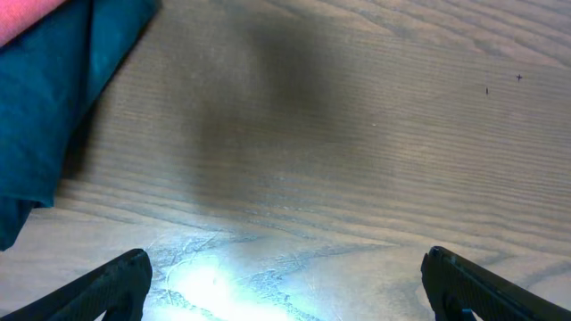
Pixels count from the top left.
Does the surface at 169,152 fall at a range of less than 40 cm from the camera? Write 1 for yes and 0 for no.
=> 1
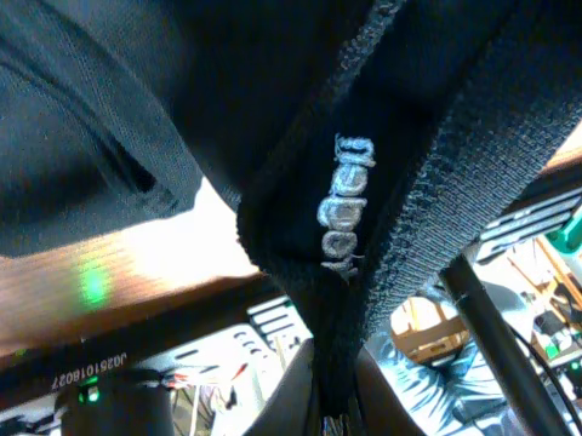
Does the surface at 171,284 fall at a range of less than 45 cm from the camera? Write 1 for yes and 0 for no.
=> 1
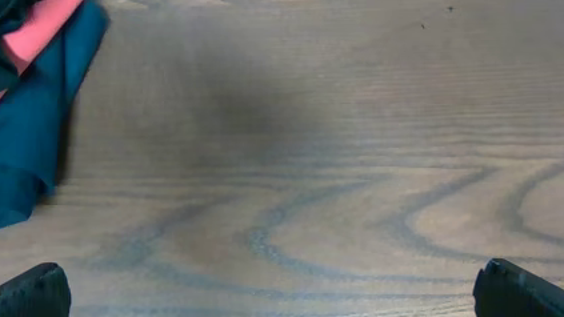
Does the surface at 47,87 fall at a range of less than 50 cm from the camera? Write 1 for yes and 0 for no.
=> 1
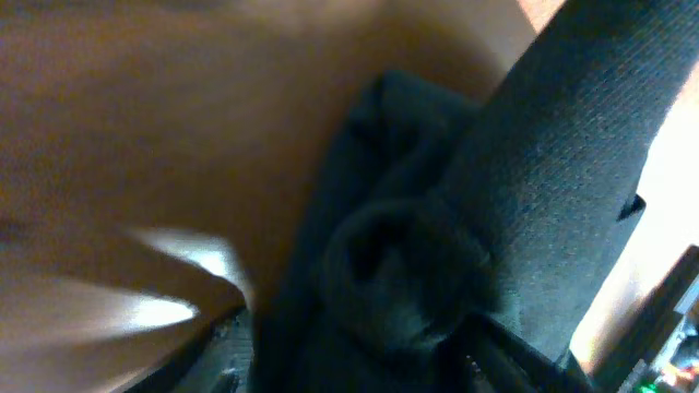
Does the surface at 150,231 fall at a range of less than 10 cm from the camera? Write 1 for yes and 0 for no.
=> 1
